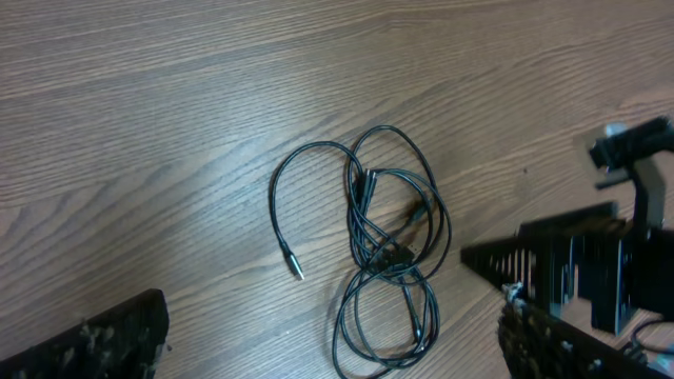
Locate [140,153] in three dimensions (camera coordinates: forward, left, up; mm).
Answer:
(322, 188, 35)

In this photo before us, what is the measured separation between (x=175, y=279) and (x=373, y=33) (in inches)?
14.01

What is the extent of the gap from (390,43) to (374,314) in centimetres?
33.1

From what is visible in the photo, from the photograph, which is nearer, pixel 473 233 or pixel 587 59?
pixel 473 233

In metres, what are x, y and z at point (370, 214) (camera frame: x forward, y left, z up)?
(0.404, -0.037, -0.028)

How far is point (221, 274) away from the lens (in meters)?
0.34

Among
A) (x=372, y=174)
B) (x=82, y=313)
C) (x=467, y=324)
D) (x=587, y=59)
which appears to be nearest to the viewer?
(x=82, y=313)

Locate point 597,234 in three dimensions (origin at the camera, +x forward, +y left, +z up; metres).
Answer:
(0.209, -0.160, -0.027)

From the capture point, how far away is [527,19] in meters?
0.52

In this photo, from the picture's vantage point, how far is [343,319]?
38.3 cm

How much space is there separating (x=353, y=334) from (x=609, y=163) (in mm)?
294

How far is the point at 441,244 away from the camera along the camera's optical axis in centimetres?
43.8

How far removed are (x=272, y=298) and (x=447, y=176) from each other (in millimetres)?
264

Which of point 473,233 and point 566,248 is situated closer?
point 566,248

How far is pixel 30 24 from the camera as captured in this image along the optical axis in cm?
29.8

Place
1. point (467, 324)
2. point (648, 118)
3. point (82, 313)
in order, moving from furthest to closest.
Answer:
1. point (648, 118)
2. point (467, 324)
3. point (82, 313)

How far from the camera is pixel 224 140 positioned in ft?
1.15

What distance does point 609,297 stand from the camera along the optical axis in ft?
0.67

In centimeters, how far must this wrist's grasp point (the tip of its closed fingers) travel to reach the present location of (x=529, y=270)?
19.2

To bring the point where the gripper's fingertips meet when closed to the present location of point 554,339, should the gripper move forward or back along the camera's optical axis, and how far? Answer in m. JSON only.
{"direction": "back", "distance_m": 0.022}

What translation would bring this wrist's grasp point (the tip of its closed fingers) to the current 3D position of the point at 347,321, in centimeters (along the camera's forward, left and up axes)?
(29.1, -1.1, -11.5)

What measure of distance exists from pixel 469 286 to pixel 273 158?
0.30 m

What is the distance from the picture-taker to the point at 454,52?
46.4 centimetres

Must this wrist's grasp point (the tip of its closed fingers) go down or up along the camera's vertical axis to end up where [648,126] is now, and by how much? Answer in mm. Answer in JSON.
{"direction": "up", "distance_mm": 74}

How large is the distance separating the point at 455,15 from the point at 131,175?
17.63 inches

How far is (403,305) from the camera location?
414 millimetres
